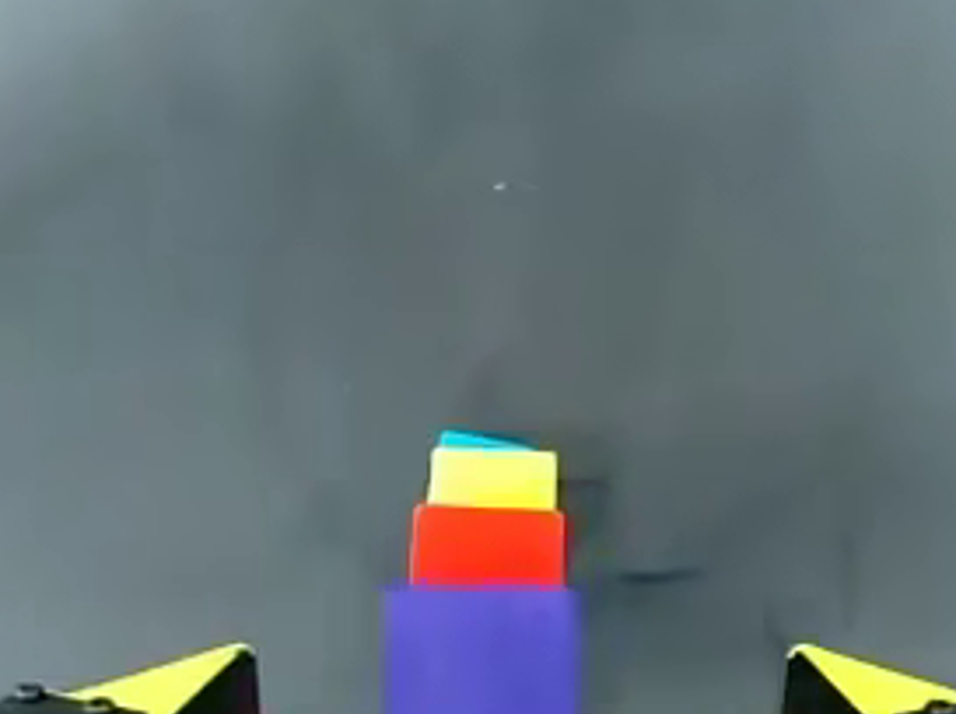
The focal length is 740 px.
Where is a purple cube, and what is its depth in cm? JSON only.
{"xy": [481, 659], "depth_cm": 13.2}
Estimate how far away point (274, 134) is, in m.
0.286
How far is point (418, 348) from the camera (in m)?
0.273
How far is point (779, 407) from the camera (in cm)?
28.2
